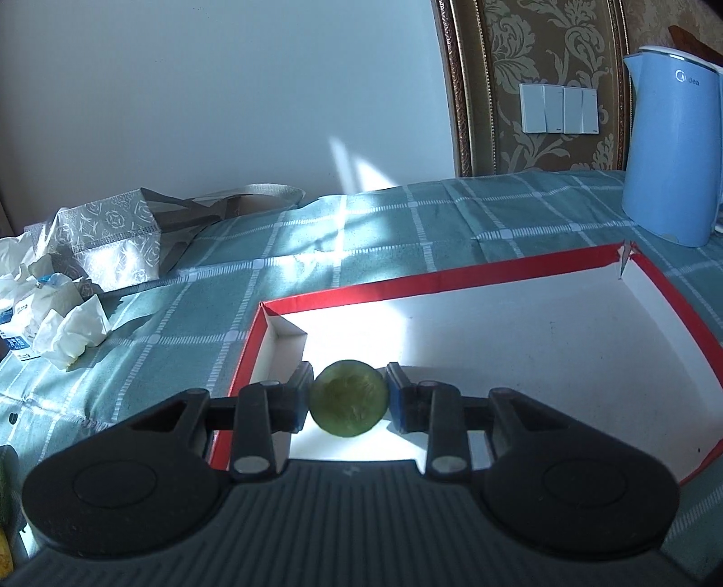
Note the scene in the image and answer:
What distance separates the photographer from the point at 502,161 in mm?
516

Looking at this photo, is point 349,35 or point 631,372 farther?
point 349,35

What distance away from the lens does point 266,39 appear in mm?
464

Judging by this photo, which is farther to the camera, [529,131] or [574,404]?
[529,131]

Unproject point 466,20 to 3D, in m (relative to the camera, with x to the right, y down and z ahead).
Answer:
(0.179, -0.410, 0.375)

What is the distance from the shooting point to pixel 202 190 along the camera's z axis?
0.638 meters

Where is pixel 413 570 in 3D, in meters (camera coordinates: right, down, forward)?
(0.009, 0.040, 0.034)

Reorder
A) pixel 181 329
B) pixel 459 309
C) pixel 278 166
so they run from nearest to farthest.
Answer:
1. pixel 459 309
2. pixel 181 329
3. pixel 278 166

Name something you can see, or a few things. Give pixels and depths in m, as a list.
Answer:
- patterned bag [113,235]: 0.362 m
- round green fruit [349,398]: 0.131 m

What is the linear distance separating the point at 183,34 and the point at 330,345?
0.638m

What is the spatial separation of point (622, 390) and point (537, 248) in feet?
0.579

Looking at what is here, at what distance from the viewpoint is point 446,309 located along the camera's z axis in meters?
0.243

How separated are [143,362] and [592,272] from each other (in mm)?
404

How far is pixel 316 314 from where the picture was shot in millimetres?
256

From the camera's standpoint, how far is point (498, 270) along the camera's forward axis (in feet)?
0.772

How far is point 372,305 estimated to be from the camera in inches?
9.90

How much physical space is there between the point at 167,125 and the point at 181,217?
0.937 ft

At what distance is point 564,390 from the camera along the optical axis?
6.65 inches
